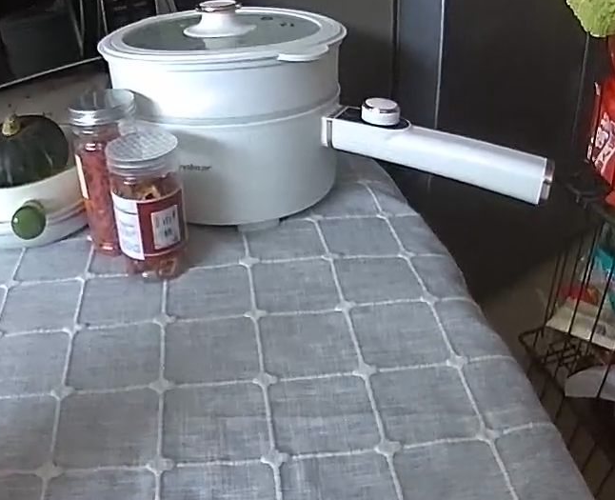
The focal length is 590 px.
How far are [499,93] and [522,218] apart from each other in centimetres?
28.0

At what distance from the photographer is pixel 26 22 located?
24.36 inches

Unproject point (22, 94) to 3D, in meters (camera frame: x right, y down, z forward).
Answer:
(-0.354, -0.216, 0.680)

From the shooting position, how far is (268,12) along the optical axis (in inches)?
23.84

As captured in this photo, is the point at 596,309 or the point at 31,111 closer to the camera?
the point at 596,309

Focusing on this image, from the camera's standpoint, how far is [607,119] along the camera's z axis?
0.446m

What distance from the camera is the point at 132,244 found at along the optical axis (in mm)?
471

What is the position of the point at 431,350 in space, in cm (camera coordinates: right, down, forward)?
(9.4, 7.2, 43.1)

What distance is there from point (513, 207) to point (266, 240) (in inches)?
20.89

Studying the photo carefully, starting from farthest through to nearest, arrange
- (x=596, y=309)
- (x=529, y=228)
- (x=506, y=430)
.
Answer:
(x=529, y=228)
(x=596, y=309)
(x=506, y=430)

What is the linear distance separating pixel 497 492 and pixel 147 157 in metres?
0.339

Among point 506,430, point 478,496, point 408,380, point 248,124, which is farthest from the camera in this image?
point 248,124

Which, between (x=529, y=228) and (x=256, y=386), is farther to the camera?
(x=529, y=228)

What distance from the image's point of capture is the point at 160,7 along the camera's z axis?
0.730 metres

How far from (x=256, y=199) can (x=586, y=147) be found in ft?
1.007

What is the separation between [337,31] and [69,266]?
1.091 ft

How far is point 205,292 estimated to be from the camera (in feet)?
1.580

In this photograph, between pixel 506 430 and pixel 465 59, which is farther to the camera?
pixel 465 59

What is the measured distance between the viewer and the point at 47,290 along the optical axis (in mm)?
476

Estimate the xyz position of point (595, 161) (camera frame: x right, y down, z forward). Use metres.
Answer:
(0.251, -0.085, 0.464)

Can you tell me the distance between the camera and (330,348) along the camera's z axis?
1.414ft

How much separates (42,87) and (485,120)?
22.60 inches

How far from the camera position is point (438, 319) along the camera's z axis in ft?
1.502
